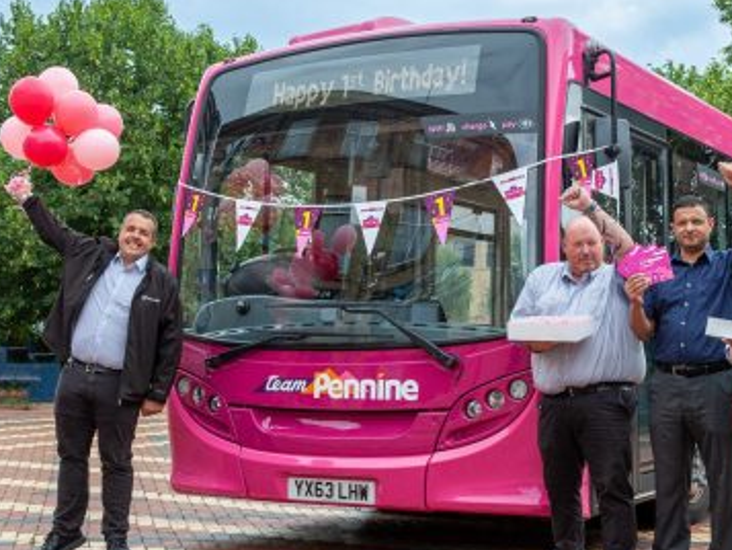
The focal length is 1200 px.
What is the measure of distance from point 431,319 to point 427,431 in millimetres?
612

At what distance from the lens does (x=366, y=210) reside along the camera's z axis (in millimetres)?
6730

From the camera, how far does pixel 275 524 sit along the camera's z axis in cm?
846

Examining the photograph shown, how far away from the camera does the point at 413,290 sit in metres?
6.55

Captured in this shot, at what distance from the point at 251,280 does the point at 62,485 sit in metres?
1.57

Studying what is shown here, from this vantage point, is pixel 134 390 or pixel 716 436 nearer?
pixel 716 436

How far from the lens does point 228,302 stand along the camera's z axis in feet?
23.3

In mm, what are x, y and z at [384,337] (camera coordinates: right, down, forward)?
(101, 342, 6530)

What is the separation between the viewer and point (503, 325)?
6.38 meters

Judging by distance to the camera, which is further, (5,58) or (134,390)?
(5,58)

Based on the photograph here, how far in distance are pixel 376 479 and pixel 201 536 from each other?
1908mm

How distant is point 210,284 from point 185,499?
3160mm

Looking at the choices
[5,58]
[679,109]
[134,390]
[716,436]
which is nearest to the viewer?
[716,436]

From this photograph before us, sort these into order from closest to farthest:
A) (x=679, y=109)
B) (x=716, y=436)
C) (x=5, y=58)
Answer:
(x=716, y=436) < (x=679, y=109) < (x=5, y=58)

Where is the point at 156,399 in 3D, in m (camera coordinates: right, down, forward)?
(-1.15, 0.68, 6.60)

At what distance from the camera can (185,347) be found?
23.6 ft

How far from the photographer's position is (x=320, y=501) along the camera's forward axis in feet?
21.9

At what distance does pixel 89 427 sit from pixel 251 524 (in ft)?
6.75

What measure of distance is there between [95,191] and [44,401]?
14.0ft

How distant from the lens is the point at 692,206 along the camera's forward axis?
5.67 meters

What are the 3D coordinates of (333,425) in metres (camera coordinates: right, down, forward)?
(-0.18, 0.84, 6.69)

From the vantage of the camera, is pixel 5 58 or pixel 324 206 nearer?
pixel 324 206

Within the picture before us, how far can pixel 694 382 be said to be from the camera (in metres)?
5.58
